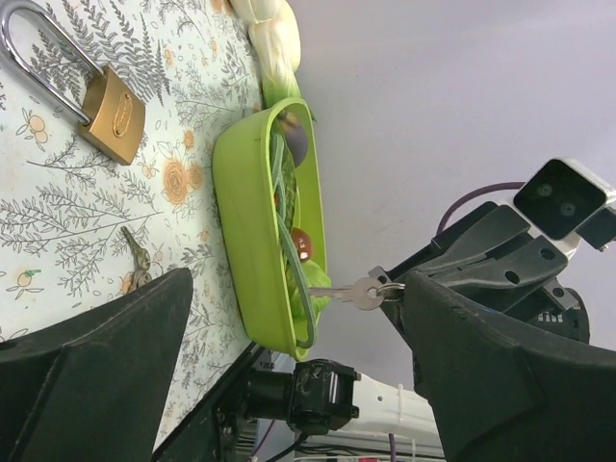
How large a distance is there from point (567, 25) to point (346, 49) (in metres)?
0.37

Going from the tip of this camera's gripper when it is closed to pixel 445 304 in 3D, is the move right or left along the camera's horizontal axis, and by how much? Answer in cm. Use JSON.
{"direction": "right", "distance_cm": 4.4}

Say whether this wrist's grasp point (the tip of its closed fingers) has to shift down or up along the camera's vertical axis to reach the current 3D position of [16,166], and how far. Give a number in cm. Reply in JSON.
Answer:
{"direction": "up", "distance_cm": 5.7}

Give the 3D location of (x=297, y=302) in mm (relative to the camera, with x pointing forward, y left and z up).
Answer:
(483, 3, -87)

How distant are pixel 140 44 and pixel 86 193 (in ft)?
0.49

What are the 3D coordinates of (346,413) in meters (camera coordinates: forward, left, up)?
(0.462, -0.057, -0.220)

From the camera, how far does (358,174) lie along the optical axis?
2.425ft

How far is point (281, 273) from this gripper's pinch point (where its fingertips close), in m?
0.30

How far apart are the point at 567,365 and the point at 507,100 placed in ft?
2.41

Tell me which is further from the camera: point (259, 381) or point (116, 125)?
point (259, 381)

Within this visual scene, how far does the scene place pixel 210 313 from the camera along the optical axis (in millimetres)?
436

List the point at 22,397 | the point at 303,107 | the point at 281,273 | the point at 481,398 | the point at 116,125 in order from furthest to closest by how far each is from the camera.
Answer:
the point at 303,107 > the point at 281,273 > the point at 116,125 > the point at 481,398 > the point at 22,397

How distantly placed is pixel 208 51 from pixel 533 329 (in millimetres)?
462

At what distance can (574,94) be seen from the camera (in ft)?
2.09

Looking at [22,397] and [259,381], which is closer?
[22,397]

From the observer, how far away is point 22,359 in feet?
0.21

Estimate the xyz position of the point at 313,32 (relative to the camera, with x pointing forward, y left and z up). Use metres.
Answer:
(0.722, -0.025, 0.389)

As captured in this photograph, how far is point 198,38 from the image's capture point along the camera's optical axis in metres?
0.43

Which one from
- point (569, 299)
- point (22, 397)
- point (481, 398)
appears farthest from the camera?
point (569, 299)

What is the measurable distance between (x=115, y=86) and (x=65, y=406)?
0.26 metres

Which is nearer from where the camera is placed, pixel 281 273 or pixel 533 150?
pixel 281 273

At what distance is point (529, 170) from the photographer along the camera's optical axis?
671mm

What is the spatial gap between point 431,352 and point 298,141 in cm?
46.6

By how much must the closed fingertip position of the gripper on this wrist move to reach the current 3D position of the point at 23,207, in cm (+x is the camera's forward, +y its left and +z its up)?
(6.7, 15.9, 3.4)

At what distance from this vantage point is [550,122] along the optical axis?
653mm

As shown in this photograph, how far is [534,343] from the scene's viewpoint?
3.10 inches

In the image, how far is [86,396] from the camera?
79 millimetres
